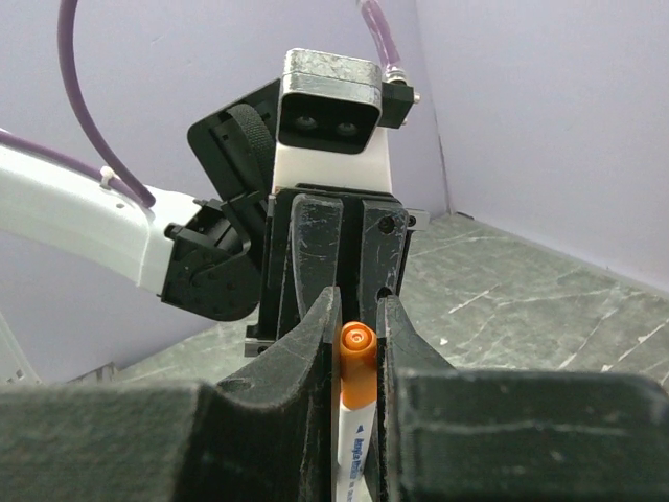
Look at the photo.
the spot at pixel (255, 161) camera range: 26.3 cm.
the spot at pixel (42, 114) z-depth: 64.5 cm.
deeper object, the spot at pixel (319, 323) vs the spot at pixel (234, 161): The spot at pixel (234, 161).
farther item, the spot at pixel (623, 172) vs the spot at pixel (214, 64): The spot at pixel (214, 64).
